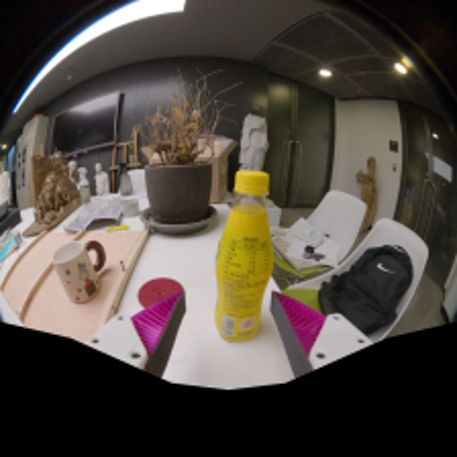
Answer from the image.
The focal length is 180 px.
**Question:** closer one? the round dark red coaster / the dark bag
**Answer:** the round dark red coaster

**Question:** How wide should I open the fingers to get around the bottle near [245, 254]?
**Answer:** about 54 mm

